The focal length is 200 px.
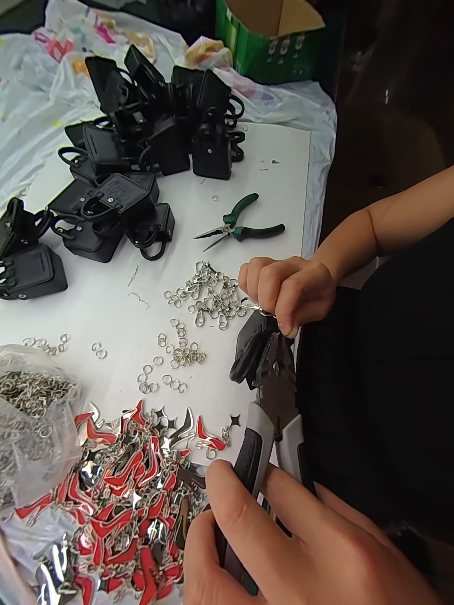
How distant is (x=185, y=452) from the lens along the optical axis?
238 mm

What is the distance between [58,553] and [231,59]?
0.958 metres

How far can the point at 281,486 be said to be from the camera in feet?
0.358

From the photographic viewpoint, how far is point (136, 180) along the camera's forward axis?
1.200 ft

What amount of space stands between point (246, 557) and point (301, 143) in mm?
643

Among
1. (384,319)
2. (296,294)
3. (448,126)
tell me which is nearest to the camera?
(296,294)

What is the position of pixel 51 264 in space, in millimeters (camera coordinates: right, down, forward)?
(-264, -57, 299)

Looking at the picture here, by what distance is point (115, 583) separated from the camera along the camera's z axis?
20.1 centimetres

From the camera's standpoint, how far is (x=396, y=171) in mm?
1193

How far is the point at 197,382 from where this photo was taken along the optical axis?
0.896 feet

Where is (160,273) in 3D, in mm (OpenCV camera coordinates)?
(-114, -49, 337)

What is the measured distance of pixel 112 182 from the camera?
315mm

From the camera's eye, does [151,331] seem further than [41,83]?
No

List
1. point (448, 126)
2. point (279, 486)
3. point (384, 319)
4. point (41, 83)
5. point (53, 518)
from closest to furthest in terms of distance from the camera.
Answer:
point (279, 486)
point (53, 518)
point (384, 319)
point (41, 83)
point (448, 126)

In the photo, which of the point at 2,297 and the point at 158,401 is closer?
the point at 158,401

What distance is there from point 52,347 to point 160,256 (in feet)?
0.676

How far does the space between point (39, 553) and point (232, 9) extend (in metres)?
1.080

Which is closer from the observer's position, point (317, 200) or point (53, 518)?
point (53, 518)

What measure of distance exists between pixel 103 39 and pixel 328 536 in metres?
1.120

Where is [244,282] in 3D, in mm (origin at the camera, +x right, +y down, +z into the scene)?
(17, -20, 198)

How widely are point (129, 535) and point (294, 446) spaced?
23.0 cm

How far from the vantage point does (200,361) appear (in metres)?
0.281

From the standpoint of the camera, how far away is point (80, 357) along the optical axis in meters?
0.282
